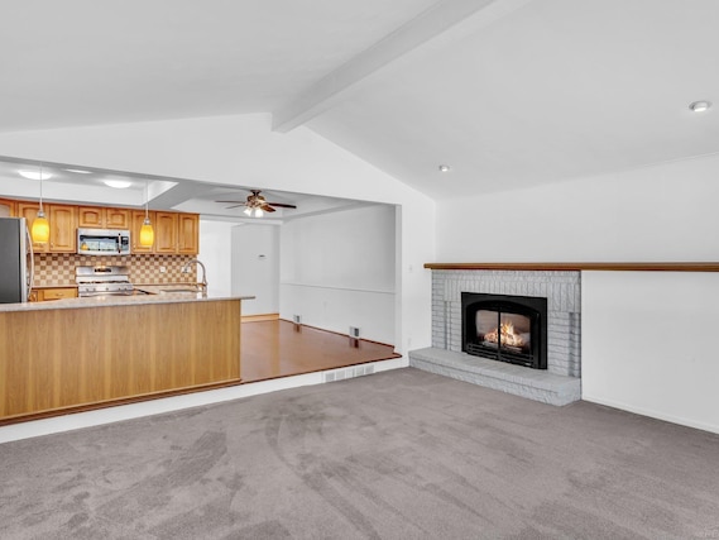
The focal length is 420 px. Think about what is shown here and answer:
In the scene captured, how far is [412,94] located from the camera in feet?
11.7

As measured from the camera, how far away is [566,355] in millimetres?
4435

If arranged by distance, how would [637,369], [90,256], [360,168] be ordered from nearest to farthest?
[637,369]
[360,168]
[90,256]

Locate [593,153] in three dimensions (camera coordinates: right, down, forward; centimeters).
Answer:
(215, -107, 386)

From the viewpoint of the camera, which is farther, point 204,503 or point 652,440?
point 652,440

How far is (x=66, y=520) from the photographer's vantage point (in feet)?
7.37

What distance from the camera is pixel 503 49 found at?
2847mm

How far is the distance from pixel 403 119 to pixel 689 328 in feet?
10.1

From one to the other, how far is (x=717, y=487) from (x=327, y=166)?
424 cm

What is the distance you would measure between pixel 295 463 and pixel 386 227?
163 inches

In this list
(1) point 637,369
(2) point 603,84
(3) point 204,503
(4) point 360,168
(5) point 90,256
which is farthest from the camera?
(5) point 90,256

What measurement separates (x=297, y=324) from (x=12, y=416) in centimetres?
532

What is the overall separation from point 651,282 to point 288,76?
3602 mm

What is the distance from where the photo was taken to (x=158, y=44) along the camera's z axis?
7.07 ft

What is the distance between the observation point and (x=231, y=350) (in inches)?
171

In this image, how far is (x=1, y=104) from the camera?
2.49 meters

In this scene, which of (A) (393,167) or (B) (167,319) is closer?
(B) (167,319)

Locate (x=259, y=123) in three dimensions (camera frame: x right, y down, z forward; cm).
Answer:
(-102, -151, 433)

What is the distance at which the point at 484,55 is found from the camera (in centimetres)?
293

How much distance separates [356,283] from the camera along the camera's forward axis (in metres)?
7.04

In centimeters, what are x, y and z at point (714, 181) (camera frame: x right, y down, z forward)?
(294, -73, 348)

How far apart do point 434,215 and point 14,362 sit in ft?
15.8

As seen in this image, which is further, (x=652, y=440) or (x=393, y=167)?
(x=393, y=167)
